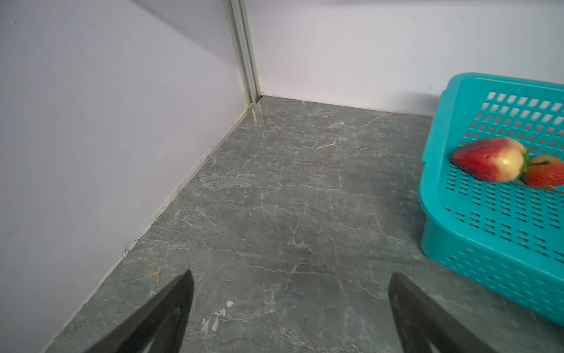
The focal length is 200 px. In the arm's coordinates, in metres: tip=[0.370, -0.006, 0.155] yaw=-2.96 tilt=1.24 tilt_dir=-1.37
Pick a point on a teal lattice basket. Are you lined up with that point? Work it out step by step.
Teal lattice basket: at (510, 245)
Where the gripper would land if lowered straight down: (294, 336)
Gap right in the image ≈ 0.150 m
Gap up in the image ≈ 0.029 m
Image right, in the arm's axes = (cos(yaw), sin(yaw)) = (cos(-2.96), sin(-2.96)) = (-0.984, -0.181)
Image up, in the arm's axes = (-sin(yaw), cos(yaw)) = (0.181, -0.984)
Move = gap right · image right + gap up · image up = 0.150 · (-0.984, -0.181) + 0.029 · (0.181, -0.984) = (-0.142, -0.056) m
New position = tip + move = (0.370, -0.006) + (-0.142, -0.056) = (0.228, -0.062) m
Distance to move = √((-0.142)² + (-0.056)²) = 0.153 m
Lined up (within 0.02 m)? 0.153 ≥ 0.02, so no
